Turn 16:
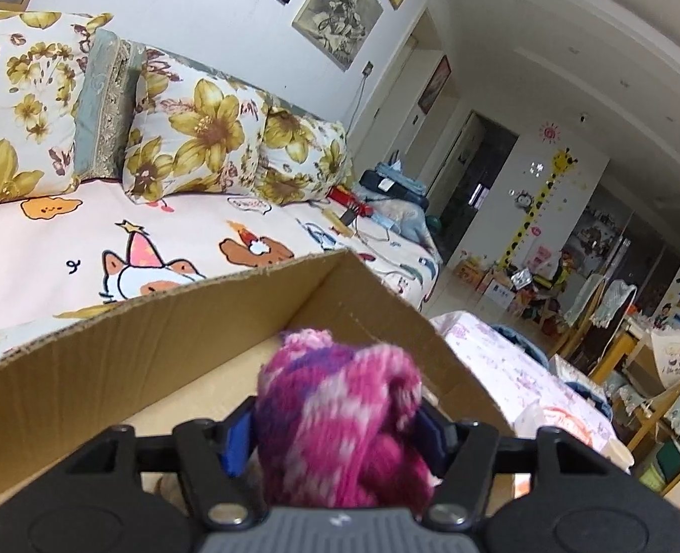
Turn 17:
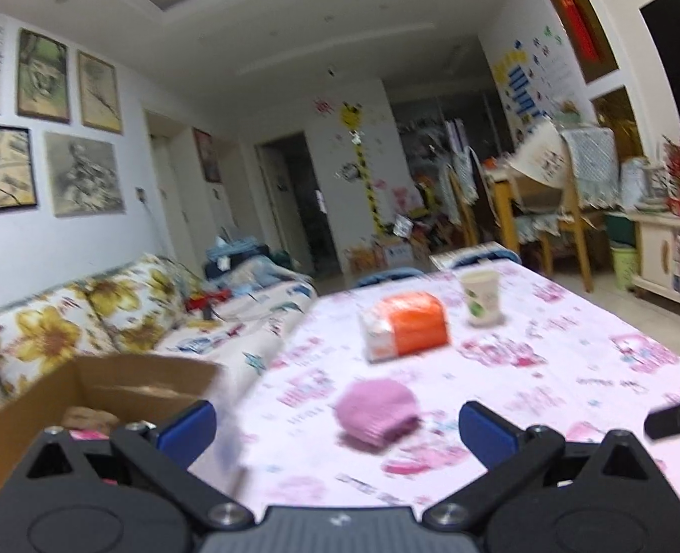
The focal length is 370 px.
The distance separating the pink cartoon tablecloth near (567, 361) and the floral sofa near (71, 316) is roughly 4.1 feet.
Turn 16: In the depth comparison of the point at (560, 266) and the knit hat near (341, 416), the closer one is the knit hat near (341, 416).
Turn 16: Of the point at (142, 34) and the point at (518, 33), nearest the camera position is the point at (142, 34).
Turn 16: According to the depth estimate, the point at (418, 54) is 8.6 feet from the camera.
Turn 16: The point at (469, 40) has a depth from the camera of 9.1 feet.
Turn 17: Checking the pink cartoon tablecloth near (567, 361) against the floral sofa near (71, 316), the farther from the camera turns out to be the floral sofa.
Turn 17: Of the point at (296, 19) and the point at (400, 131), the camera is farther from the point at (400, 131).
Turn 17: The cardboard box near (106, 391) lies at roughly 1.1 feet from the camera.
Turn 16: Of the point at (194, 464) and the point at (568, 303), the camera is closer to the point at (194, 464).
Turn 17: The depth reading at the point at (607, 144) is 4.9 feet.
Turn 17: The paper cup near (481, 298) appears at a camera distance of 1.7 feet.
